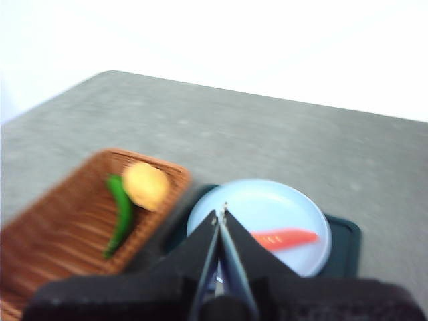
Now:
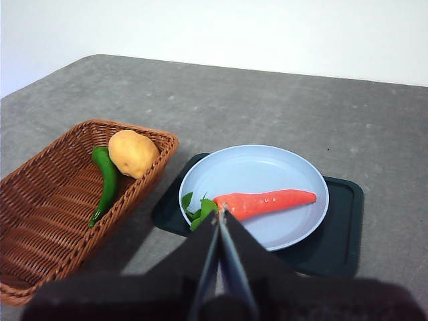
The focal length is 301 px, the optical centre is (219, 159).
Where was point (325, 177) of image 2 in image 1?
[326, 215]
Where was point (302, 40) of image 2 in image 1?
[310, 71]
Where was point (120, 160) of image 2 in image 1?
[135, 192]
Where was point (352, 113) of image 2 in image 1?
[356, 147]
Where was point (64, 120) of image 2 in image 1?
[80, 141]
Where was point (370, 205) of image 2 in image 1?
[368, 246]
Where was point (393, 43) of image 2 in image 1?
[398, 80]
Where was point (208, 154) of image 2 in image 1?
[217, 185]
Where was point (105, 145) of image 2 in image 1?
[120, 174]
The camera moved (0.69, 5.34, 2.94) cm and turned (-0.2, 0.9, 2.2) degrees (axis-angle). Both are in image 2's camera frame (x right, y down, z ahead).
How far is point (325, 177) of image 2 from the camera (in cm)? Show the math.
In image 1: (326, 215)
Lens distortion: small
Without the rotation = (326, 215) rotated by (0.2, -0.9, -2.2) degrees = (323, 210)
Shift in y = 210 - 177 = 33 px
Pixels from centre = 210 - 159 = 51 px
Depth = (focal length * move down - pixels from centre * move ahead) / shift = (301 * 5.34 - 51 * 2.94) / 33 = (1607.34 - 149.94) / 33 = 1457.4 / 33 = 44.2 cm
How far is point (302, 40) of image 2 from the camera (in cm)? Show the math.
In image 1: (310, 71)
Lens distortion: small
Without the rotation = (310, 71) rotated by (0.2, -0.9, -2.2) degrees = (302, 67)
Shift in y = 67 - 40 = 27 px
Pixels from centre = 67 - 159 = -92 px
Depth = (focal length * move down - pixels from centre * move ahead) / shift = (301 * 5.34 - (-92) * 2.94) / 27 = (1607.34 - (-270.48)) / 27 = 1877.82 / 27 = 69.5 cm
